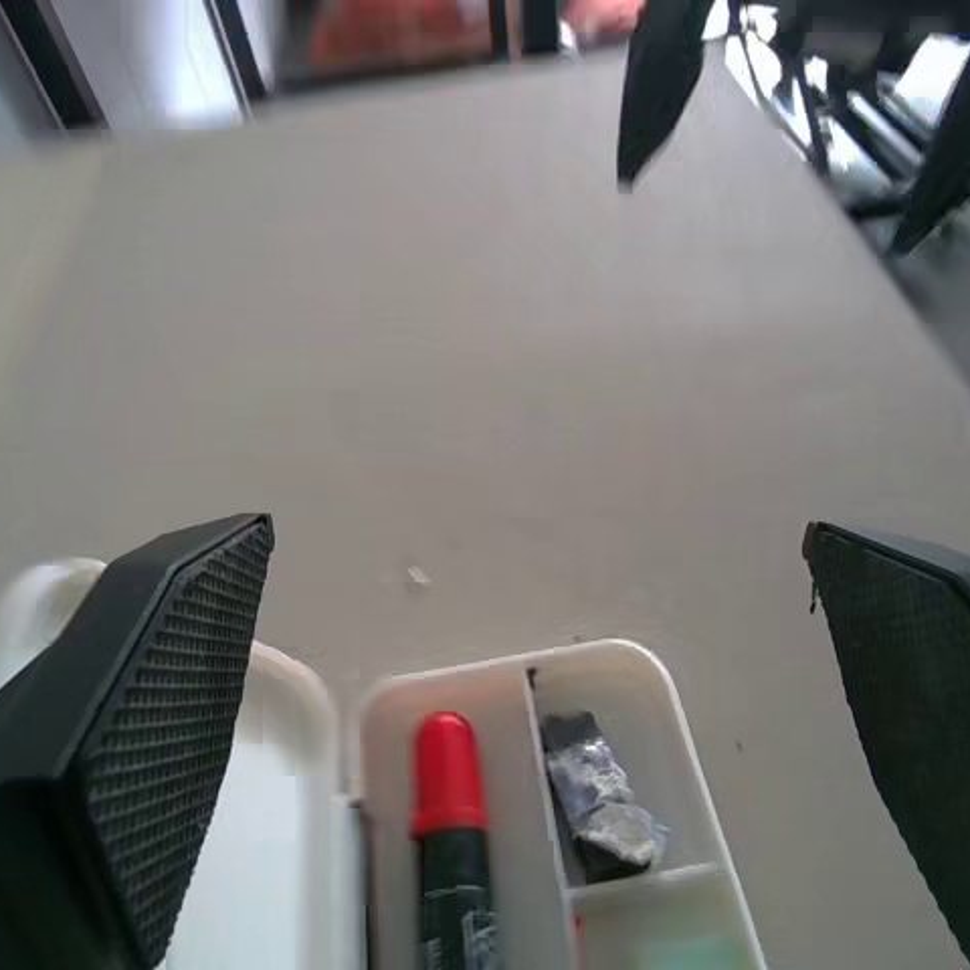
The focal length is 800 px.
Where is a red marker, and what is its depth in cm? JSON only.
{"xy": [443, 811], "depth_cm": 20.5}
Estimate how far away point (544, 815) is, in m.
0.211
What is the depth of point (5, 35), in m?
1.039
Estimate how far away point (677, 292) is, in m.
0.361
